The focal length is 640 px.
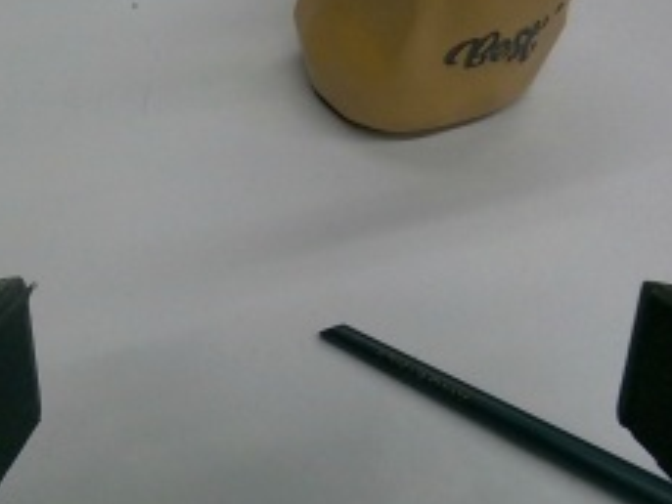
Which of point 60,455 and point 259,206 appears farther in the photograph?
point 259,206

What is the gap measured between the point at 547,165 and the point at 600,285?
0.150ft

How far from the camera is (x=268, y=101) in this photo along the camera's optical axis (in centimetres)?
21.4

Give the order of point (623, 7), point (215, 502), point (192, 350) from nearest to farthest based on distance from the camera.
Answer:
point (215, 502)
point (192, 350)
point (623, 7)

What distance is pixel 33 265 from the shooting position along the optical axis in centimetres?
16.1

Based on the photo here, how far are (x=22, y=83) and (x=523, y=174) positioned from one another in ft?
0.545

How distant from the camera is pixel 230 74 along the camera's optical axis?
22.0 centimetres

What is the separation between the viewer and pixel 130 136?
196 millimetres

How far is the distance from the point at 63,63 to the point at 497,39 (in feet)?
0.466

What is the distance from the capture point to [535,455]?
0.150 metres

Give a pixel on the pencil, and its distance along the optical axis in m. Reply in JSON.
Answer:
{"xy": [476, 405], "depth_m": 0.154}

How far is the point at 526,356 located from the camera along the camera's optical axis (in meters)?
0.166

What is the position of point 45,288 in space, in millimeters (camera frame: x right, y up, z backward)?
(-75, -9, -158)

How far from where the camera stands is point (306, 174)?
0.640ft

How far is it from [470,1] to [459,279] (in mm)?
74

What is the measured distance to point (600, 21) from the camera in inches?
10.36

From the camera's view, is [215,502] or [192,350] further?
[192,350]

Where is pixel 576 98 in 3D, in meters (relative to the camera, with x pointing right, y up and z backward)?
(0.083, 0.053, -0.233)
